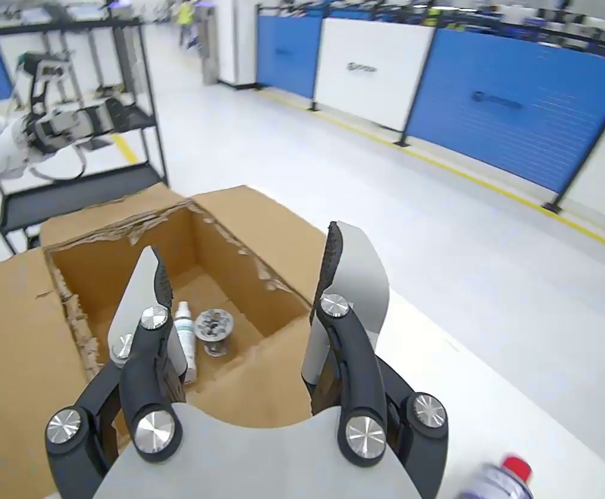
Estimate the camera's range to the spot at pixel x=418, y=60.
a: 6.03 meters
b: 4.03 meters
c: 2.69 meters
c
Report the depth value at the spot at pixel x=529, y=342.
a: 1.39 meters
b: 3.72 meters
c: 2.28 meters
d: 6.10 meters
a
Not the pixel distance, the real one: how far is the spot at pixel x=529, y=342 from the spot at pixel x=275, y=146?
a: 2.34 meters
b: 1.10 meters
a
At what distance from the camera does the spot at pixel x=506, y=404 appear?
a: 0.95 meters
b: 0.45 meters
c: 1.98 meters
b
